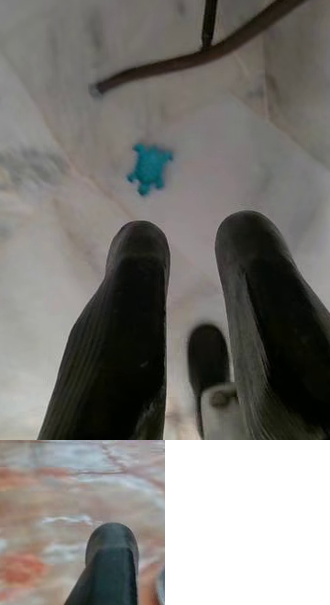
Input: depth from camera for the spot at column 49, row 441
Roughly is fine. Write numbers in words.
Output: eighty centimetres
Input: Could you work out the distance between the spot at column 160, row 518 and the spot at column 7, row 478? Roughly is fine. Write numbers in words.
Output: twenty-seven centimetres
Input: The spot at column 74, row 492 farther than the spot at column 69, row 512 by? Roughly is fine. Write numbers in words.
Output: six centimetres
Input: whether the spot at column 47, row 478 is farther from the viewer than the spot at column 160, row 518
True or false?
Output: true
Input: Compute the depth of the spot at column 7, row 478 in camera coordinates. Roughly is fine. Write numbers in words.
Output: fifty-one centimetres
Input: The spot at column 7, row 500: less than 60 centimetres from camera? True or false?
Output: true
